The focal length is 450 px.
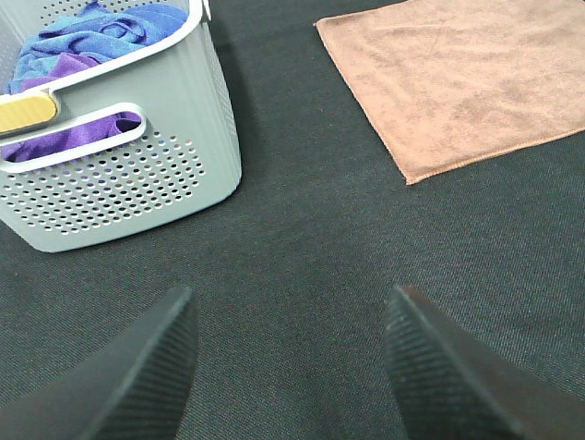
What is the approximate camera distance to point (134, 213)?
42.2 cm

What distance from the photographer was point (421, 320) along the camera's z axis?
0.321 ft

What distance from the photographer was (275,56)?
24.18 inches

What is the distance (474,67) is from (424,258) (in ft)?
0.91

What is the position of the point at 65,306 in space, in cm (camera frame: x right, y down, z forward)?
(-20.7, 7.8, 42.1)

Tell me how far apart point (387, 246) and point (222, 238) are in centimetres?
15.6

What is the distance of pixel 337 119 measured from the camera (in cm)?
52.3

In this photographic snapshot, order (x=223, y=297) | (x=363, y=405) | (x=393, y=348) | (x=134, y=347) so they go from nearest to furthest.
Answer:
(x=134, y=347) < (x=393, y=348) < (x=363, y=405) < (x=223, y=297)

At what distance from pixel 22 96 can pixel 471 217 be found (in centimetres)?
37.0

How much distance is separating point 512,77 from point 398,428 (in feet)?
1.34

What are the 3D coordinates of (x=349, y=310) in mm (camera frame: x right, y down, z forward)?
(47, 74, 381)

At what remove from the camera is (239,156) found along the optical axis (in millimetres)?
459

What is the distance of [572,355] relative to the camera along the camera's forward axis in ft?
1.10

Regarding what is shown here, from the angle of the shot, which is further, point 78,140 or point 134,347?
point 78,140

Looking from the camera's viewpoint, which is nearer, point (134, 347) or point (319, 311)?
point (134, 347)

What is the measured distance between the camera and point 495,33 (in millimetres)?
577

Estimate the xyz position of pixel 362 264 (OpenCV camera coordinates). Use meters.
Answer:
(0.062, 0.039, 0.405)

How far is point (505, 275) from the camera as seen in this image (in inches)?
14.99

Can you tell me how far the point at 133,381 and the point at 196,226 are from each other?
0.39m

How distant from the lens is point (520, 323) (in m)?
0.35

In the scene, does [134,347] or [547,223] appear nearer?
[134,347]

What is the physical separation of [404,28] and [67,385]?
634 millimetres

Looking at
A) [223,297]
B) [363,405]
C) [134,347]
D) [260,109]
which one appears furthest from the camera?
[260,109]
